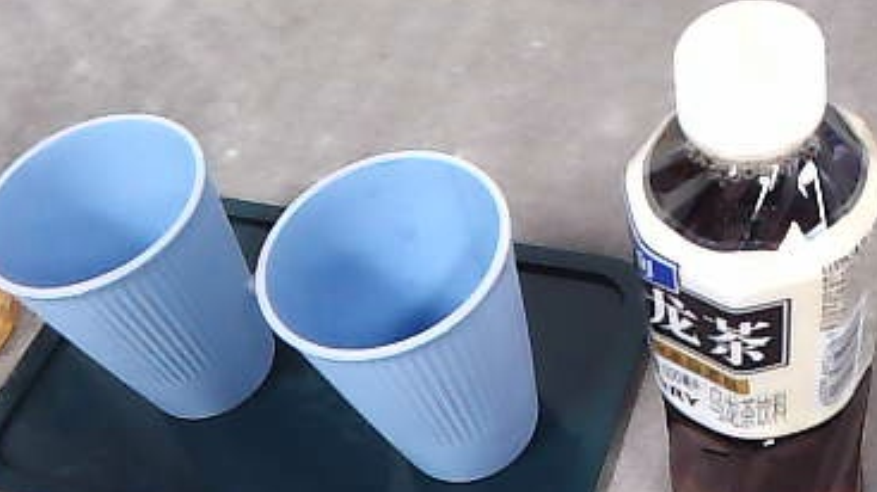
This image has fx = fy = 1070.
### From the camera's viewpoint, on which side of the dark tea bottle at (761, 187) is the cup located: left or right?
(A) left
(B) right
(A)

### Measuring in pixels up from the bottom edge of the photo, is the cup at a greater height than the white cap at (751, 60)?
(A) yes
(B) no
(B)

### When grasped by the same hand, would the cup stick out further from the fingers than the white cap at (751, 60)?
(A) yes
(B) no
(A)

### If the arm swaps the places of the cup and the dark tea bottle at (761, 187), which way does the dark tea bottle at (761, 187) travel in the image, left or right?
(A) right
(B) left
(B)

### If objects in the photo were listed from top to bottom, which of the white cap at (751, 60) or the cup would come later?
(A) the white cap
(B) the cup
(B)

### Flicking between left and right images of a stereo camera here, which would appear to jump more: the dark tea bottle at (761, 187) or the cup?
(A) the cup
(B) the dark tea bottle
(B)

